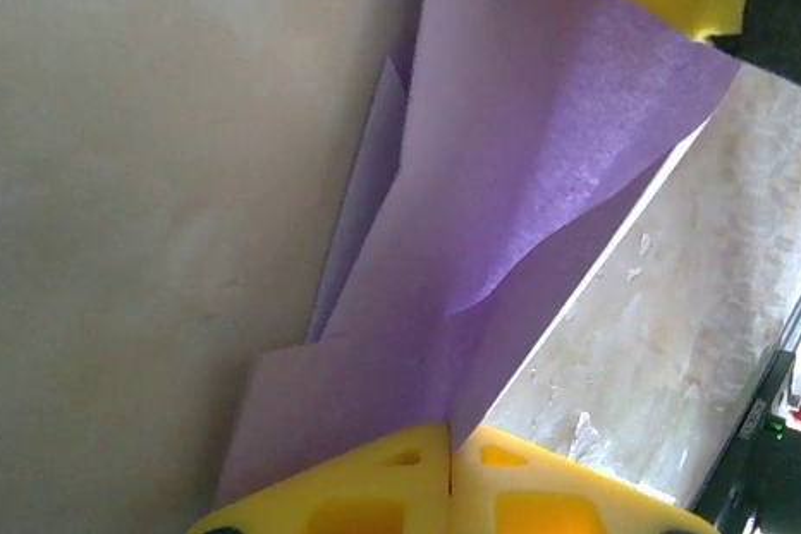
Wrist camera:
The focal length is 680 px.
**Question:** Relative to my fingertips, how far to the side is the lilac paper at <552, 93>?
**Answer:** Right by 1.6 centimeters.

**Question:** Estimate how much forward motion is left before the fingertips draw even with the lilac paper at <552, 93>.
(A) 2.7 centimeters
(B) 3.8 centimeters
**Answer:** (B) 3.8 centimeters

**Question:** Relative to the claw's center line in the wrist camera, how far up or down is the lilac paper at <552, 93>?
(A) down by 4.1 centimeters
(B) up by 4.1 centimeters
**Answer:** (B) up by 4.1 centimeters

